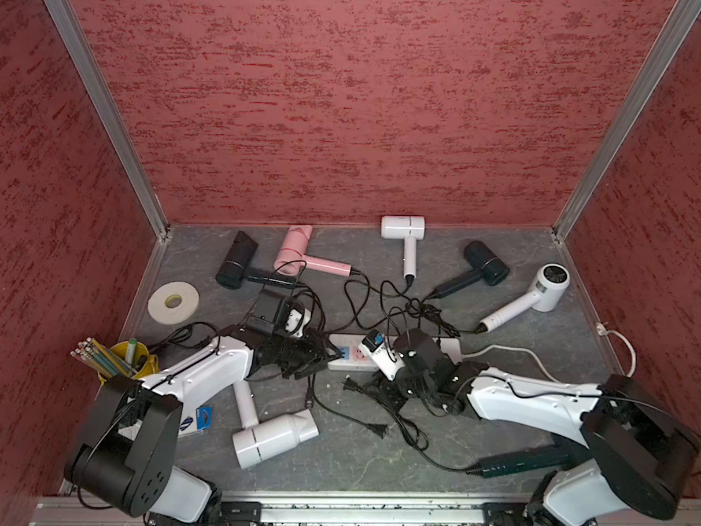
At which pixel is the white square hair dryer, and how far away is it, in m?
(410, 228), 1.155 m
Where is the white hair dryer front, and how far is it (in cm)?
(258, 441), 78.8 cm
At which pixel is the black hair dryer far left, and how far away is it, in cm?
(233, 271), 106.6 cm
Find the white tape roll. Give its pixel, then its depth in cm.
(173, 302), 105.8 cm
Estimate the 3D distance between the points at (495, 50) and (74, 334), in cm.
105.5
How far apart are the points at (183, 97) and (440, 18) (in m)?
0.580
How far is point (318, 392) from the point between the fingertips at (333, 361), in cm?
9.6
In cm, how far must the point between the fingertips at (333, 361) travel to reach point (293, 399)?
12.8
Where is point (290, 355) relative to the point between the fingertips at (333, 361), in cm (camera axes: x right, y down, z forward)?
-7.7, -3.4, -10.6
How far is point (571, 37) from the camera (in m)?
0.854
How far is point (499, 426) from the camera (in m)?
0.878
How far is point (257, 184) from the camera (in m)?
1.149
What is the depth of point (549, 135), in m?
1.033
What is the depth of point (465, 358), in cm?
95.2
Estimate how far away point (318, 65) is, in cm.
89.0
